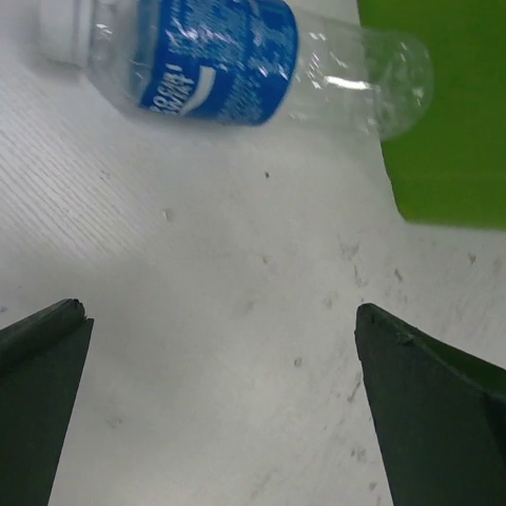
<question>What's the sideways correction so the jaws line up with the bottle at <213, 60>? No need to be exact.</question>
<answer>Left: 6 mm.</answer>
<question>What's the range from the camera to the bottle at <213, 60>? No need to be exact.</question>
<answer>About 202 mm.</answer>
